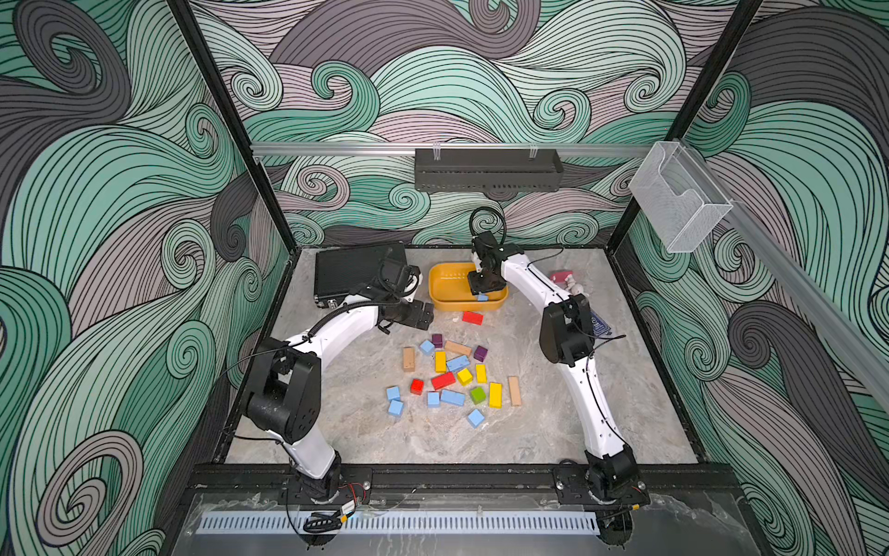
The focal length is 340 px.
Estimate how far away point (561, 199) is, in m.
1.12
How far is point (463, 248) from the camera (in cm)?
125.9
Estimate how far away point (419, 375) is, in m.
0.92
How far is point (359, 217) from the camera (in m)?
1.19
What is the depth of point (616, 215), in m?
1.18
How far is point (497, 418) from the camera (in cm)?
85.0
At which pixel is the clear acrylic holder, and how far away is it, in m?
(679, 197), 0.802 m
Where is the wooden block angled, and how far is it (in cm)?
(449, 345), 97.6 cm
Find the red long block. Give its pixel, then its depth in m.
(447, 379), 0.911 m
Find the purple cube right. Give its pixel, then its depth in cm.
(480, 352), 94.7 cm
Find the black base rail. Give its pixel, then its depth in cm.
(668, 485), 76.3 cm
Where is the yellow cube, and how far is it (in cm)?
(466, 377), 89.6 cm
